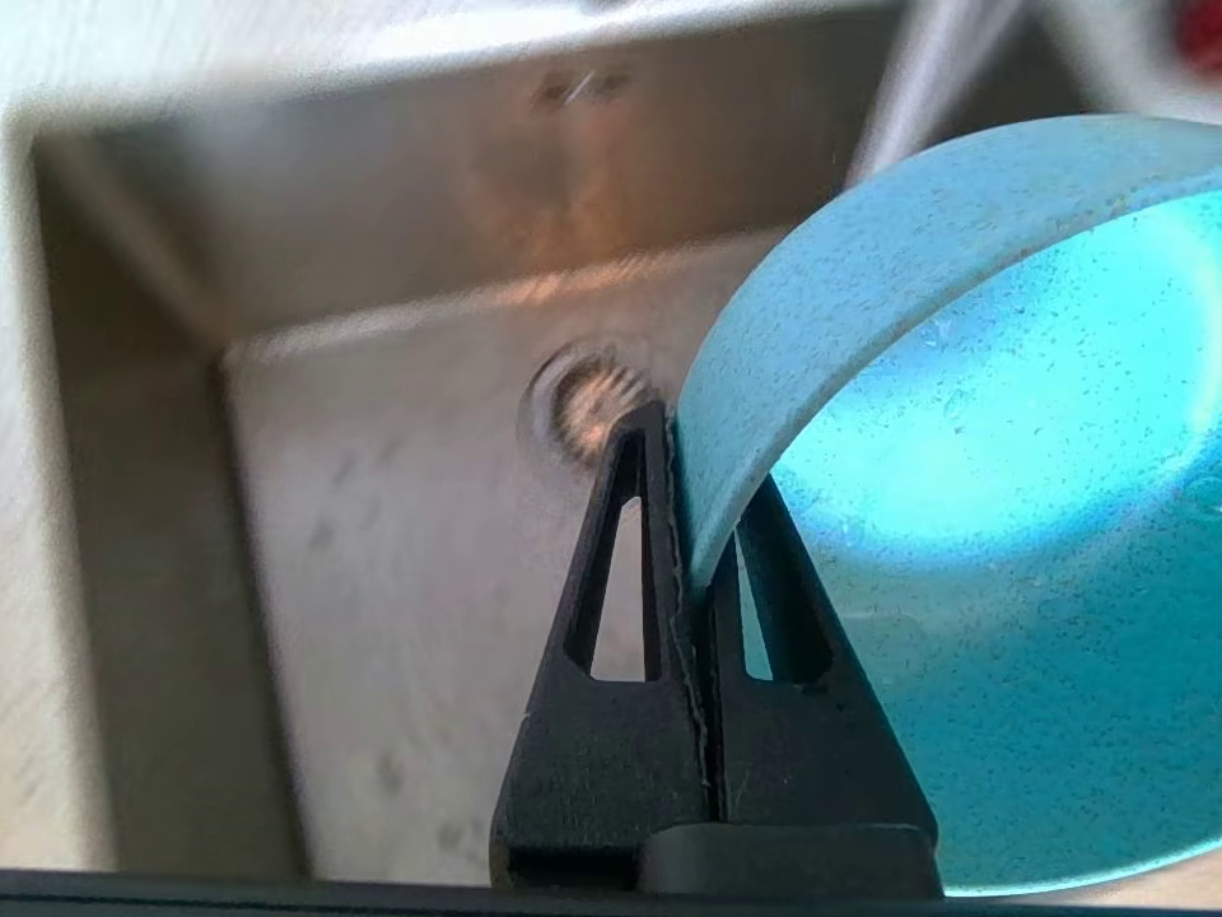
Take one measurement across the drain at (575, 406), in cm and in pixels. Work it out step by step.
True span ≈ 7.5 cm
Opposite edges: (546, 440), (618, 358)
Apparent span = √((618 - 546)² + (440 - 358)²) = 109 px
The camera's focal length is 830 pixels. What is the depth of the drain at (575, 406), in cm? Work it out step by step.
Depth = focal length × true span / apparent span = 830 × 7.5 / 109 = 57.1 cm
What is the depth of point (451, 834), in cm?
46.3
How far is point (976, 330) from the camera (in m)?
0.140
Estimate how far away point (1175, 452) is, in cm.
14.4
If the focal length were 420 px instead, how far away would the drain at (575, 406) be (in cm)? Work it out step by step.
Depth = focal length × true span / apparent span = 420 × 7.5 / 109 = 28.9 cm
